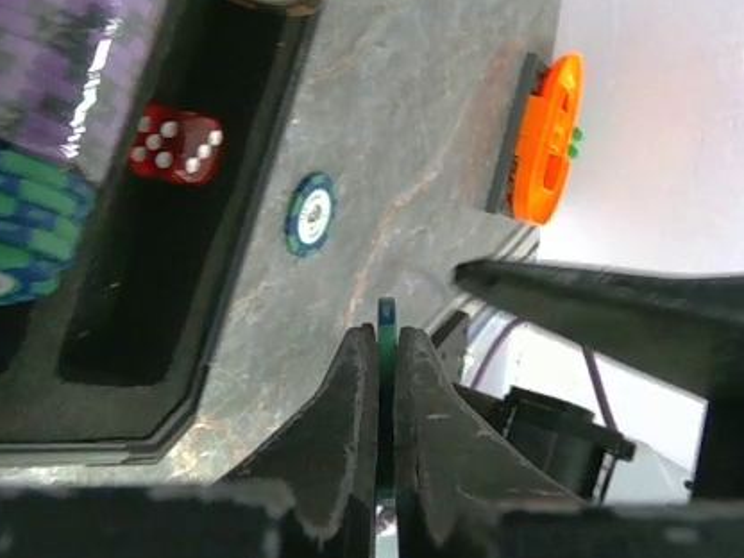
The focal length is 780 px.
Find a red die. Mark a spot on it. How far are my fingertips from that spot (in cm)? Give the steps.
Where the fingertips would meet: pixel (388, 340), depth: about 14.9 cm
Red die: pixel (177, 143), depth: about 19.1 cm
Forward = object depth - fingertip depth = 19.1 - 14.9 = 4.2 cm
Right of the fingertips: about -5.2 cm
Down from the fingertips: about -4.3 cm
Distance = sqrt(forward^2 + right^2 + down^2) = sqrt(4.2^2 + (-5.2)^2 + (-4.3)^2) = 7.9 cm
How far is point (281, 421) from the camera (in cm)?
39.2
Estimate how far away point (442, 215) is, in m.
0.522
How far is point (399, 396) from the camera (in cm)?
10.4
